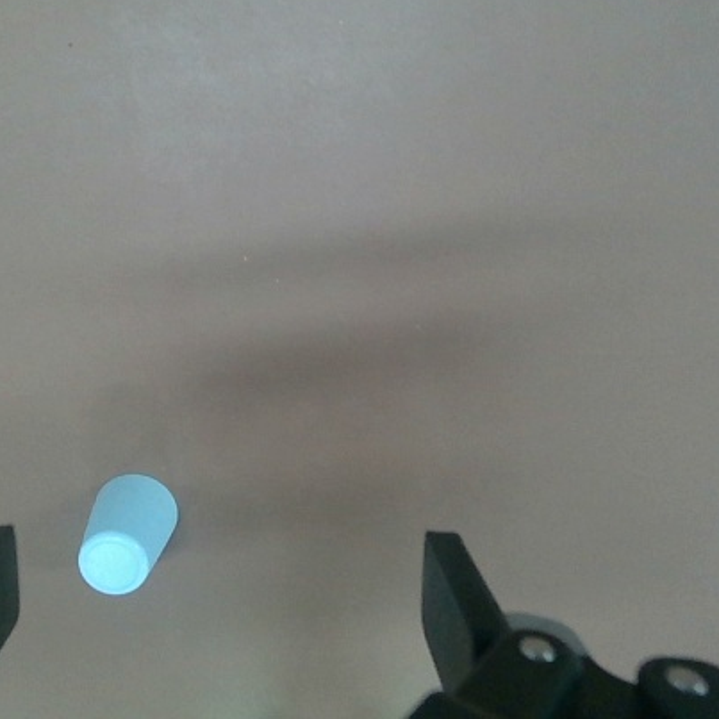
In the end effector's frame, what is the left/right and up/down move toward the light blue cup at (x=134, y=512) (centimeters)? left: 9.9 centimeters, down: 16.7 centimeters
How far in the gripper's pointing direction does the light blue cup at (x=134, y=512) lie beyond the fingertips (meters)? approx. 0.389 meters
